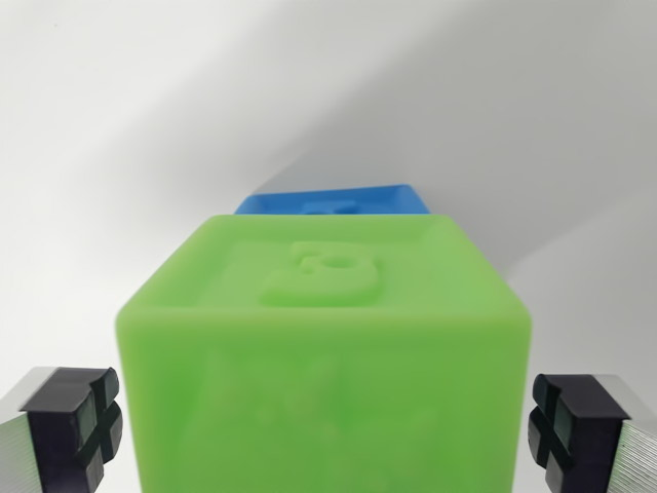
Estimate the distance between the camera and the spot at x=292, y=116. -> 6.4 inches.
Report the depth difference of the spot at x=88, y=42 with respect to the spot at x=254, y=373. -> 3.4 inches.
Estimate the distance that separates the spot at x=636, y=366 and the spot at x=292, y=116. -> 5.8 inches.
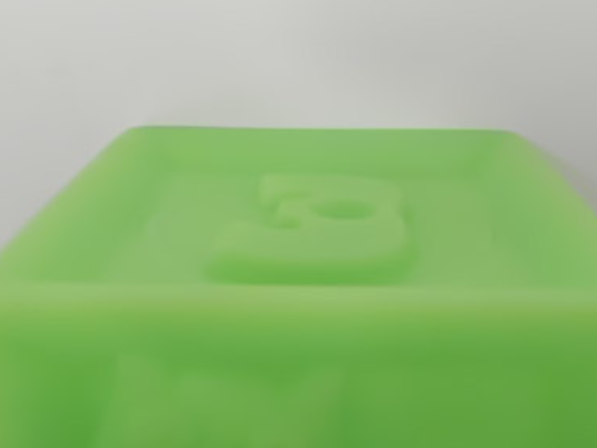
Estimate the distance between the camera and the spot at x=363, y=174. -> 4.2 inches.
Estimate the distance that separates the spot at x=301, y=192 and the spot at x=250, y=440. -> 1.3 inches.
